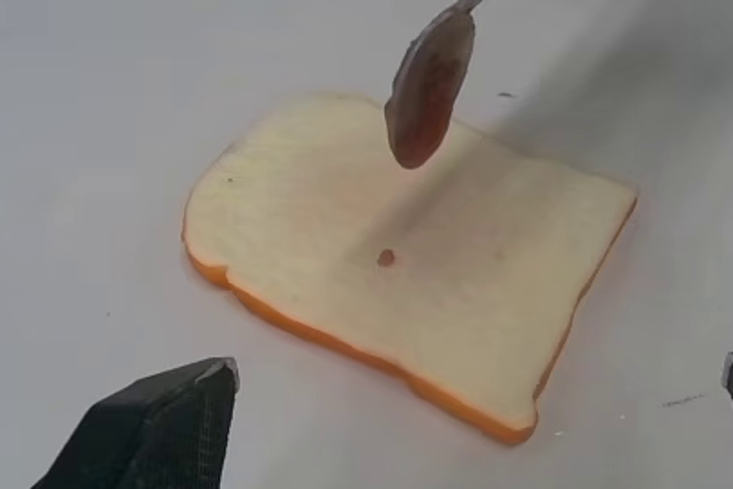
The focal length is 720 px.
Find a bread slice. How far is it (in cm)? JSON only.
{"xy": [446, 275], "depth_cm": 22.5}
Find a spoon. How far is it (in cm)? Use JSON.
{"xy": [434, 67], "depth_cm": 17.6}
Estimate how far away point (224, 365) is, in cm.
9.8
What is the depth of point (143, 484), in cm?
7.0
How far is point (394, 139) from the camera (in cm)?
18.9
